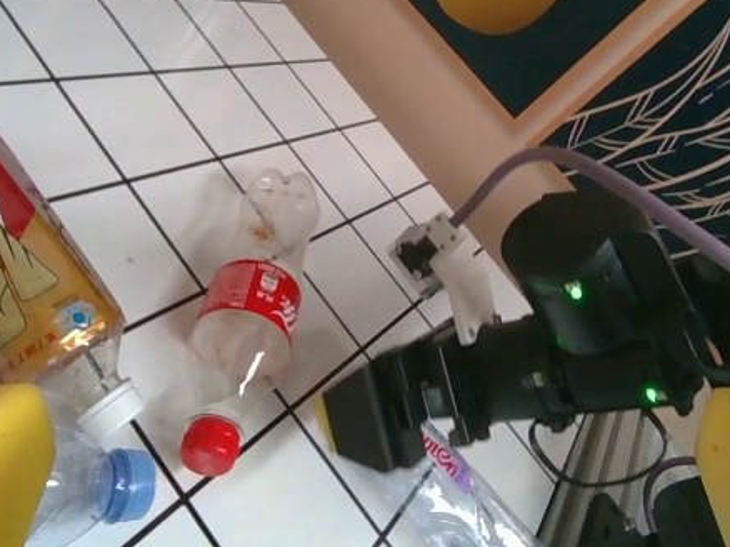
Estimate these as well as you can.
fingertip-to-white cap at <122, 404> lateral offset - Left by 12 cm
the red label at <247, 284> horizontal offset from tool tip - Left by 8 cm
camera depth of the white cap at <122, 404> - 32 cm
